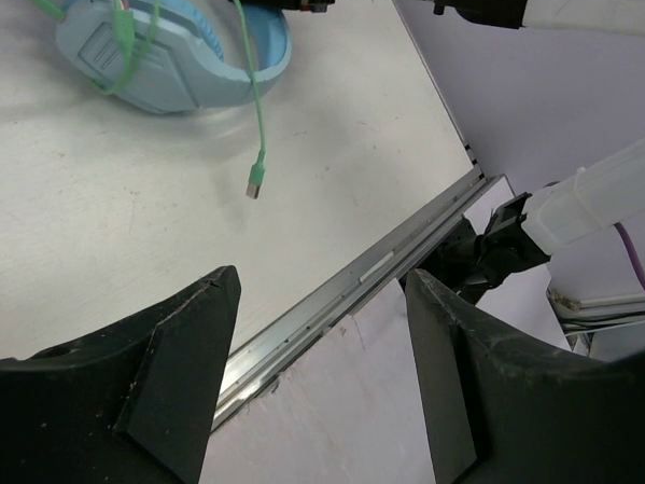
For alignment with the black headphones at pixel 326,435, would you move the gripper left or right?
I can't see the black headphones here.

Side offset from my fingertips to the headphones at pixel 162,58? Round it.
Roughly 12 centimeters to the left for the headphones at pixel 162,58.

